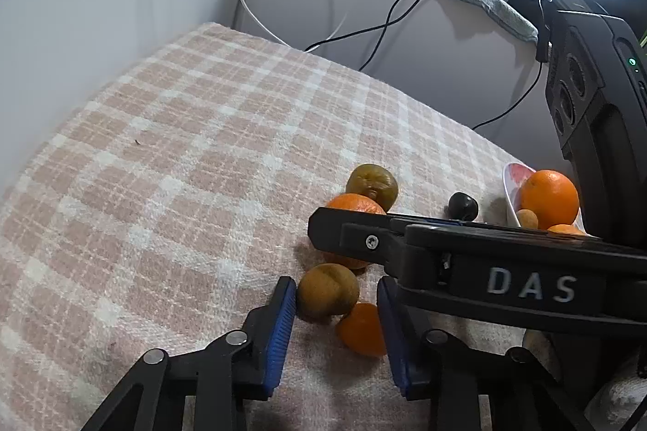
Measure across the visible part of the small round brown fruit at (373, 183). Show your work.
Actual size ≈ 3.0 cm
Opposite edges: (351, 173), (397, 195)
Apparent size = √((397 − 351)² + (195 − 173)²) = 51 px
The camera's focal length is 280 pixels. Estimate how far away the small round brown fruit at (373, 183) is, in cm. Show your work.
Depth = focal length × actual size ÷ apparent size = 280 × 3.0 ÷ 51 = 16.5 cm
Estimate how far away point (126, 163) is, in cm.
12.8
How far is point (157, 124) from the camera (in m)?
0.154
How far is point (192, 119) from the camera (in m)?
0.168
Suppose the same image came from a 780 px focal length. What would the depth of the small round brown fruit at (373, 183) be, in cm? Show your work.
Depth = focal length × actual size ÷ apparent size = 780 × 3.0 ÷ 51 = 45.9 cm
